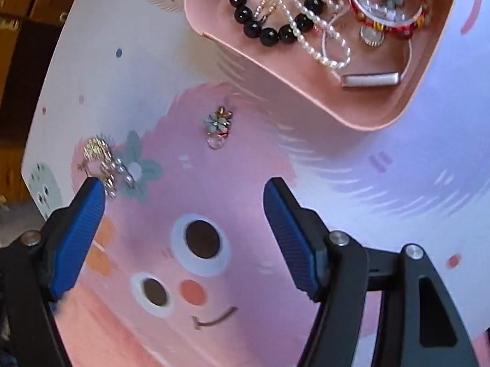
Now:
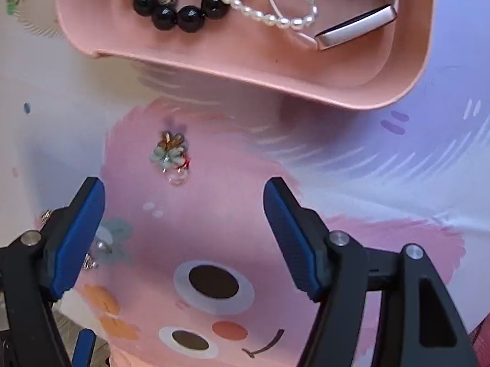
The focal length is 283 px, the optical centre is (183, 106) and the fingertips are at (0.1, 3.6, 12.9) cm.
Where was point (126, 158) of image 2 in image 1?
[183, 116]
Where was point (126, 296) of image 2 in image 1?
[123, 232]
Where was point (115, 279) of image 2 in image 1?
[123, 213]
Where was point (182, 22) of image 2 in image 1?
[262, 37]
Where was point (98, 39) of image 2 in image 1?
[205, 25]
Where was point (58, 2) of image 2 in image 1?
out of view
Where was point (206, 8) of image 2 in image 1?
[282, 33]
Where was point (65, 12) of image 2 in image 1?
out of view
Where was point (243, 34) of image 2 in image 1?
[298, 59]
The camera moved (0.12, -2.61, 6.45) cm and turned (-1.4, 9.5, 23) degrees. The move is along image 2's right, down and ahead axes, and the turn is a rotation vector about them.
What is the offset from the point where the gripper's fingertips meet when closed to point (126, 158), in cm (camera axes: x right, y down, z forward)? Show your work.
Same point in image 1: (183, 116)
Lens distortion: small
Without the rotation = (183, 116) rotated by (1.4, -9.5, -23) degrees = (140, 118)
Disparity in y = 118 - 158 = -40 px
Pixels from centre = 118 - 106 = 12 px
Depth = (focal length · move down - pixels from centre · move ahead) / disparity = (283 · (-2.61) - 12 · 6.45) / (-40) = (-738.63 - 77.4) / (-40) = -816.03 / (-40) = 20.4 cm
Right of the camera ≈ -4.3 cm
Down from the camera ≈ 3.8 cm
From the fingertips = (right, down, depth) - fingertips = (-4.3, 3.8, 20.4) - (0.1, 3.6, 12.9) = (-4.4, 0.2, 7.5) cm
Between the fingers? no
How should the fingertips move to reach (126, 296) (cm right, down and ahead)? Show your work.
Same point in image 1: (123, 232)
Lens distortion: too large to triangulate
Depth by eye ≈ 23.8 cm
Right of the camera ≈ -5.9 cm
Down from the camera ≈ 19.5 cm
From the fingertips = (right, down, depth) - fingertips = (-5.9, 19.5, 23.8) - (0.1, 3.6, 12.9) = (-6.0, 15.9, 10.9) cm
Between the fingers? no
